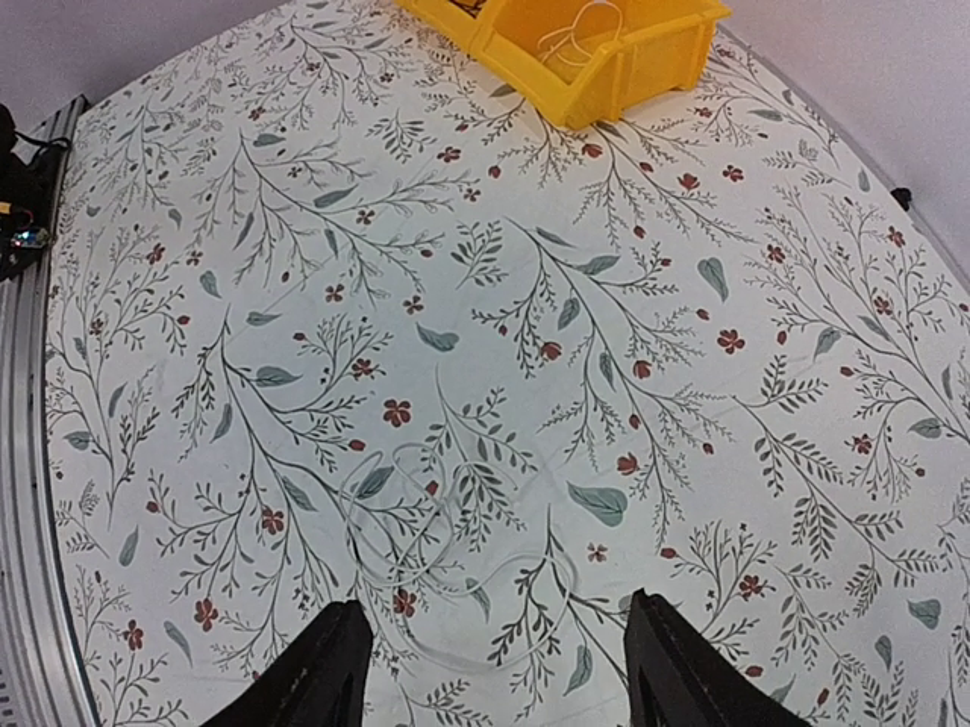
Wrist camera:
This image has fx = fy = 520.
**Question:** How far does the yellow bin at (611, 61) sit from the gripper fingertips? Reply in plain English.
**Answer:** Around 34.1 cm, I'd say.

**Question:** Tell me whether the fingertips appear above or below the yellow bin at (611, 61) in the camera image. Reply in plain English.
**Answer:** The fingertips appear below the yellow bin at (611, 61) in the camera image.

